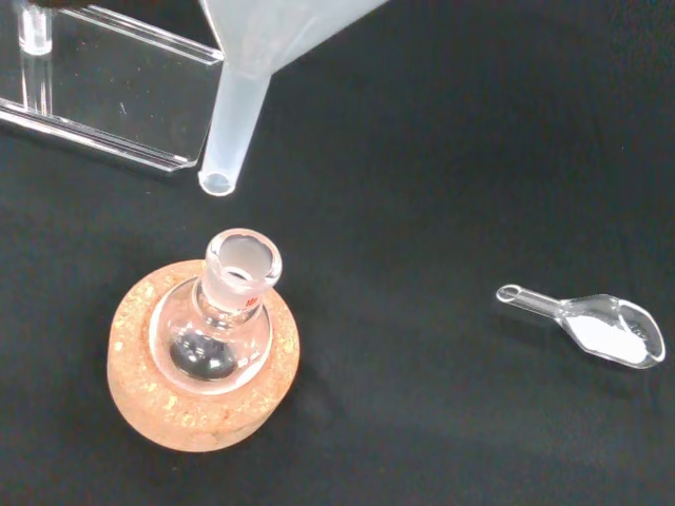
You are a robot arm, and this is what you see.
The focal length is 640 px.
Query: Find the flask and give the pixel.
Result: (216, 326)
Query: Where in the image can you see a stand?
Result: (148, 406)
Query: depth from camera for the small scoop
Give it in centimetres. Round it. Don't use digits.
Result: Thirty-eight centimetres
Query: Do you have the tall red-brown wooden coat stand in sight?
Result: No
